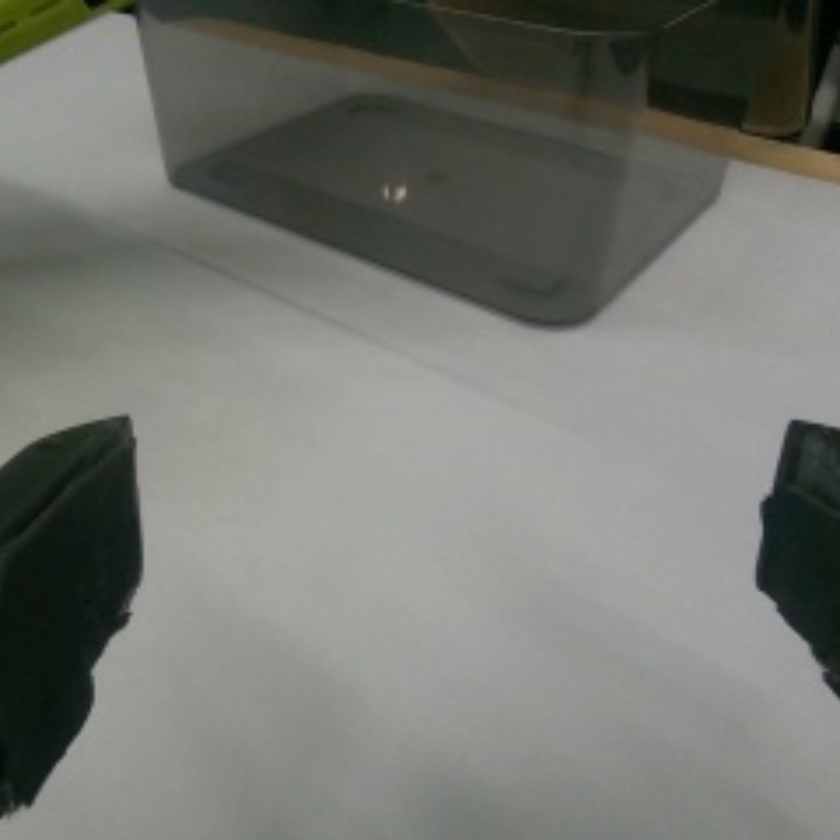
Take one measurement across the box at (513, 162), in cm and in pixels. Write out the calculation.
Physical size ≈ 24.7 cm
Edge pixels: (166, 162), (722, 162)
Apparent size = 722 − 166 = 556 px
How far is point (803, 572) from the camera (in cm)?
8.4
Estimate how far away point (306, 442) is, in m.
0.232
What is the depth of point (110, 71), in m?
0.503
